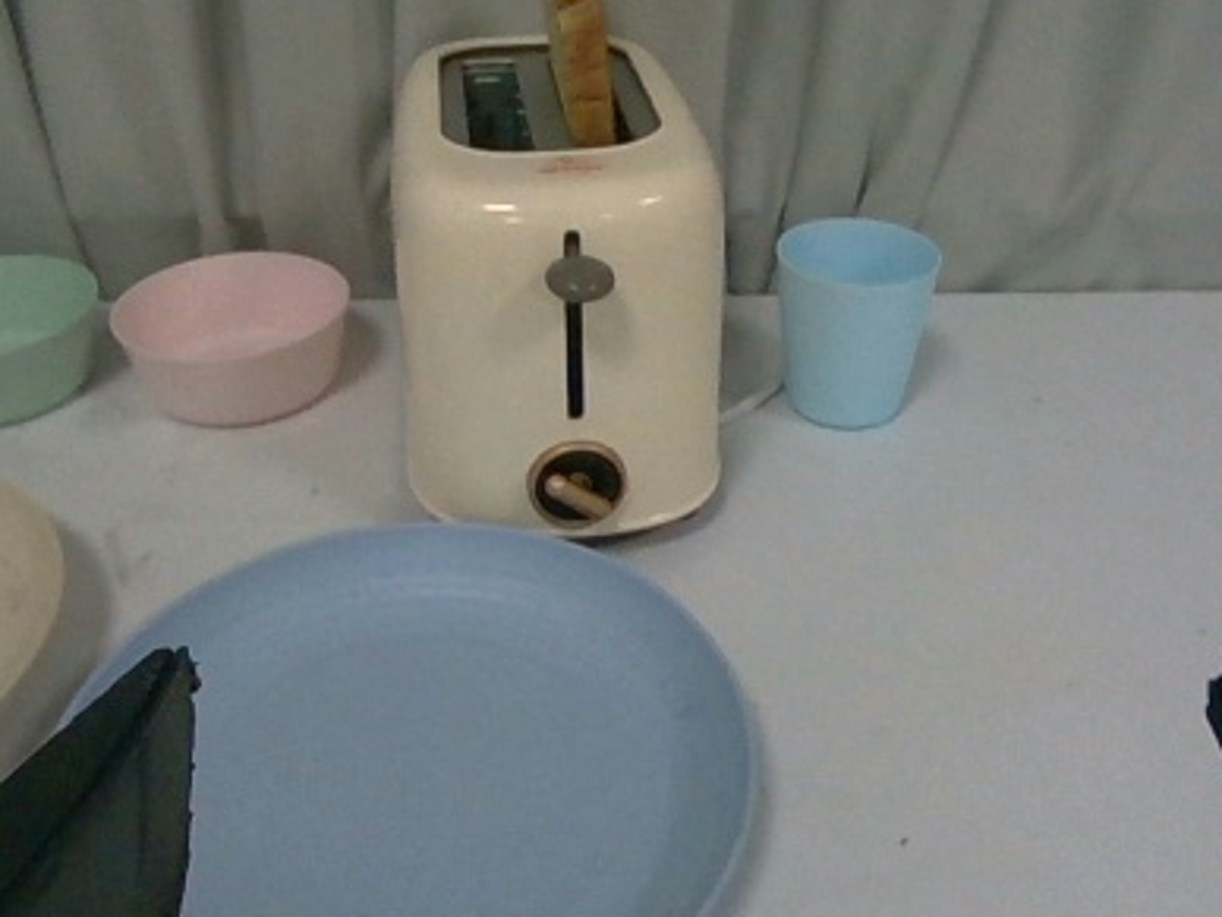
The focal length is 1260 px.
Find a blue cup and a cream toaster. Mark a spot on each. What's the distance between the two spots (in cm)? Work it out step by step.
Blue cup: at (842, 376), depth ~ 60.0 cm
Cream toaster: at (562, 266), depth ~ 45.4 cm
Gap in the image plane ~ 14.1 cm
Depth gap = 60.0 - 45.4 = 14.6 cm
Total distance = sqrt(gap in the image plane**2 + depth gap**2) = sqrt(14.1**2 + 14.6**2) = 20.3 cm
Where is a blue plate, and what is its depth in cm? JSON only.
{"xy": [477, 745], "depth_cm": 43.5}
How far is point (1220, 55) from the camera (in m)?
0.650
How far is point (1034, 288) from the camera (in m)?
0.736
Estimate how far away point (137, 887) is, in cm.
8.8
